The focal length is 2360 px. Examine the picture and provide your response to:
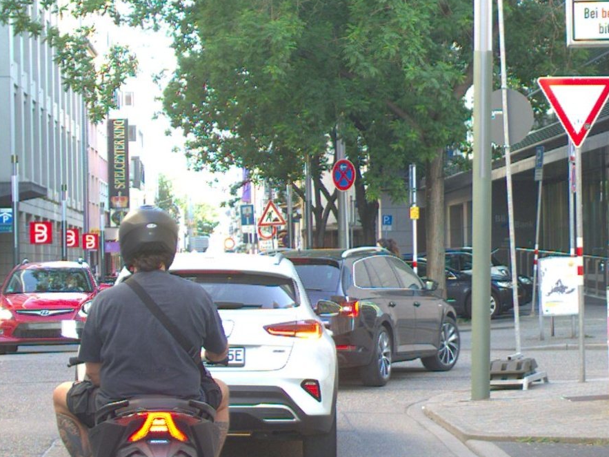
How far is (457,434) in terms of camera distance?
64.7 ft

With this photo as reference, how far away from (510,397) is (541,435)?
440 cm

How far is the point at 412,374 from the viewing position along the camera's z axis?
27.2 m

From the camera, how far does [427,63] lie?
3753cm

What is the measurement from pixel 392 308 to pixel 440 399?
4.82 feet

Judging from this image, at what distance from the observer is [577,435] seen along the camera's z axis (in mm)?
18114

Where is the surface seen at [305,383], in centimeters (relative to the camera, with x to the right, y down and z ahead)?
(0, 102, 1570)

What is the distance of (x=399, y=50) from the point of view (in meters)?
37.5

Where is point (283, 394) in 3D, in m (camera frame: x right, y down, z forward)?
(-0.14, 1.09, 15.59)

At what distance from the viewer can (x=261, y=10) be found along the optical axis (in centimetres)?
3810

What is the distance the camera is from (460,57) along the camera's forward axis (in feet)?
141

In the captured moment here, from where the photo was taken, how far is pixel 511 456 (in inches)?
675

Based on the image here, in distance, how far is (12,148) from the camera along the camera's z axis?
73.0 m

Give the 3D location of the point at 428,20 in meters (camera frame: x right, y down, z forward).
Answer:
(1.97, -3.27, 37.50)
